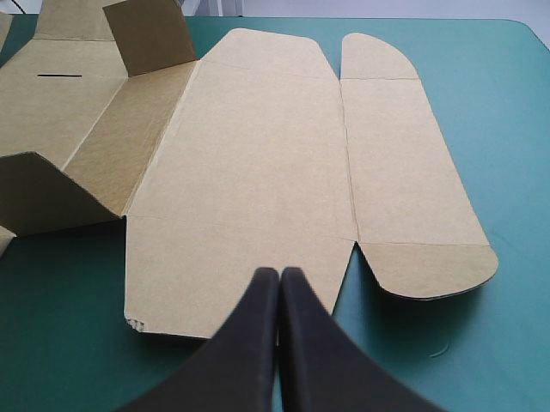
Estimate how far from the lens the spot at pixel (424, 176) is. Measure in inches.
15.5 inches
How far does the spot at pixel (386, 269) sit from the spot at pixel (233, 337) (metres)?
0.240 metres
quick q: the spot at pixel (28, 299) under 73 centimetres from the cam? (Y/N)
Y
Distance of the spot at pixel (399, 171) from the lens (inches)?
15.9 inches
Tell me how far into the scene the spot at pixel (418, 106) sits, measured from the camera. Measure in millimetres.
490 millimetres
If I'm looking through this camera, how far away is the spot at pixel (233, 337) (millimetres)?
82 millimetres
